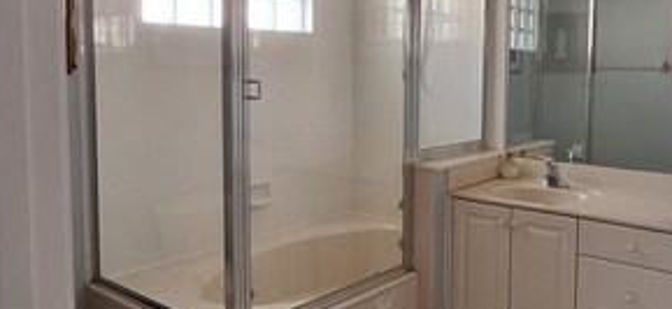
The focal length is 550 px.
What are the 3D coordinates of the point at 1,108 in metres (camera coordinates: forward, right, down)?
(0.52, -0.28, -0.04)

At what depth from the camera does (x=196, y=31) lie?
8.30 feet

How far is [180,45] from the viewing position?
2635 millimetres

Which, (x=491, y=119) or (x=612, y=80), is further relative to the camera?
(x=491, y=119)

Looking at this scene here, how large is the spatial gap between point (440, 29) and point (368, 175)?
0.93 m

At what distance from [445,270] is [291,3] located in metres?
1.62

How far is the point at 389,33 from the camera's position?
302cm

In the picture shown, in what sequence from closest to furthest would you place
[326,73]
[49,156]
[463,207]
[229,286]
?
[49,156] < [229,286] < [463,207] < [326,73]

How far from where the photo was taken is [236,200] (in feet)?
7.34

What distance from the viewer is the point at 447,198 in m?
2.71

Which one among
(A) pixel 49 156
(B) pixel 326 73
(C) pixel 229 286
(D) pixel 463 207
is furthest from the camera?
(B) pixel 326 73

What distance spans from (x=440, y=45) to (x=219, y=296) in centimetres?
170

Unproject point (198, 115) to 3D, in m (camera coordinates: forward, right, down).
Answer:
(2.55, -0.58, -0.18)

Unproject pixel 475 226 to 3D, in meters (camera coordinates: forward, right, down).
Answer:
(2.63, 0.70, 0.35)

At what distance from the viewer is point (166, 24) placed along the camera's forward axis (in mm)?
2656

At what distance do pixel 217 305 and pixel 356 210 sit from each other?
1.06 meters

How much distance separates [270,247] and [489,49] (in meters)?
1.60

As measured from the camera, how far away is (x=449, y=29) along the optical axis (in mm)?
3049

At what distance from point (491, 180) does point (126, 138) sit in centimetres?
185

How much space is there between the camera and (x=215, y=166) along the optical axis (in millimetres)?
2369

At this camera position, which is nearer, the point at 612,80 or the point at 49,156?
the point at 49,156

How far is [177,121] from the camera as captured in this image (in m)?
2.69

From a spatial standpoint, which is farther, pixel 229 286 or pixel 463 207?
pixel 463 207
